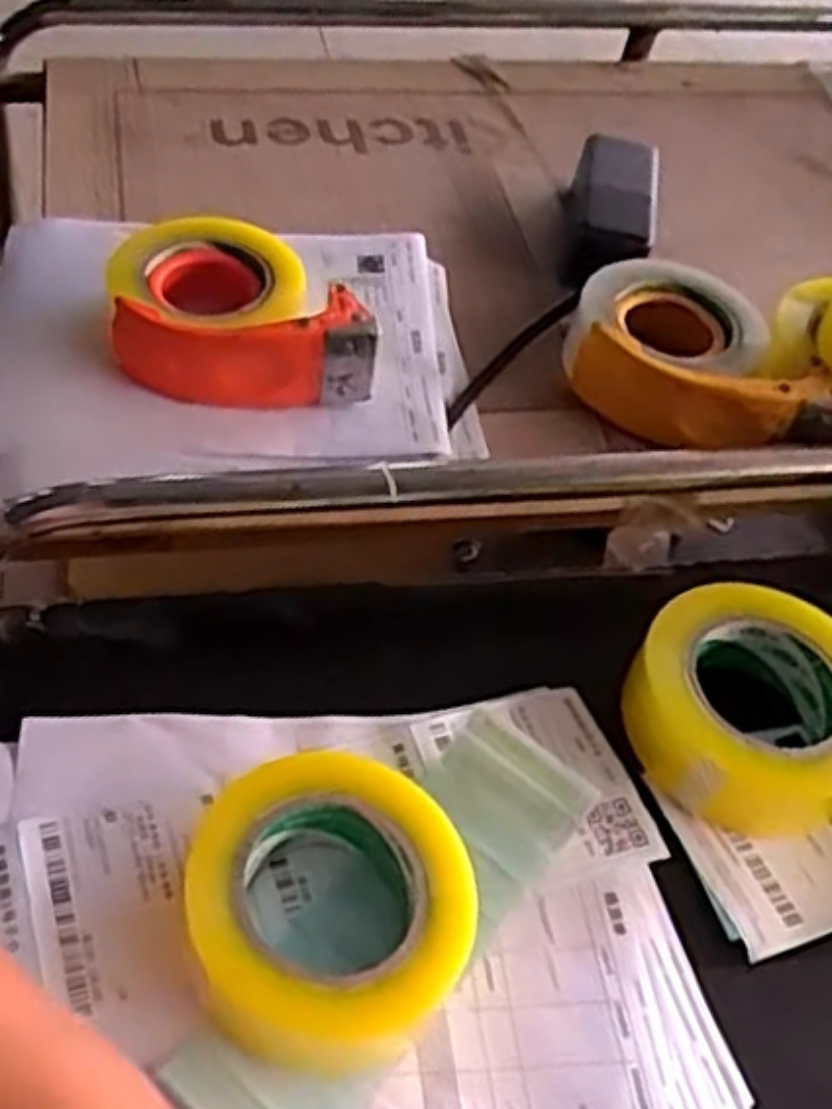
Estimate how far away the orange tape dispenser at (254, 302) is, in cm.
71.4
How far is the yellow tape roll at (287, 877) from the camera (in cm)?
50.1
